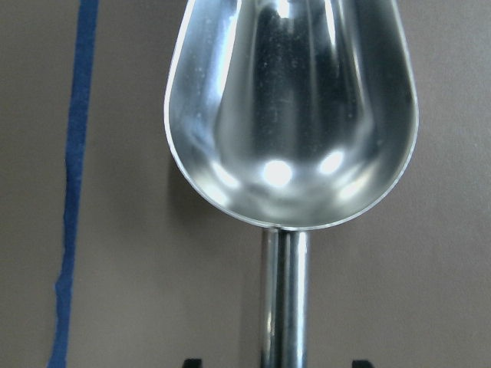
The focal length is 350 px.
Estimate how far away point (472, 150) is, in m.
0.18
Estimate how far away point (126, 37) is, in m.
0.18
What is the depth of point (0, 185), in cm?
18.1
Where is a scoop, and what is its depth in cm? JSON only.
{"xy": [291, 115], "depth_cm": 15.9}
